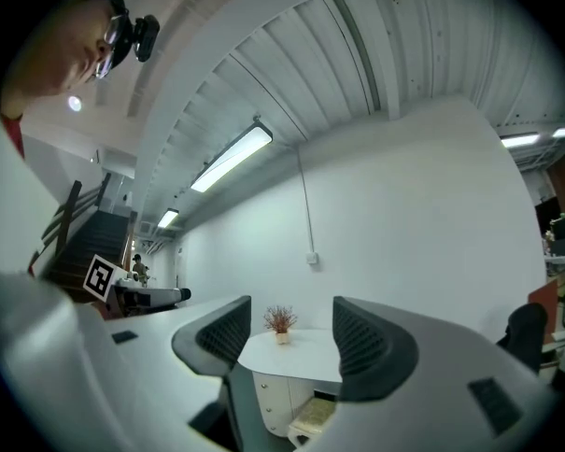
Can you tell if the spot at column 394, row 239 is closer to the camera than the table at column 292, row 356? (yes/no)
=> No.
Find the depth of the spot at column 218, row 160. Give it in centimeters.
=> 119.0 centimeters.
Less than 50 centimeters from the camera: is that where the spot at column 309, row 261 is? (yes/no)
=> No.
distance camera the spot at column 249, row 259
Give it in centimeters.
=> 157.7 centimeters.
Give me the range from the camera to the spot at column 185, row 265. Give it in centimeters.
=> 282.7 centimeters.
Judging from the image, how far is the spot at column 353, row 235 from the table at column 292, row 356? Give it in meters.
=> 0.897 meters.
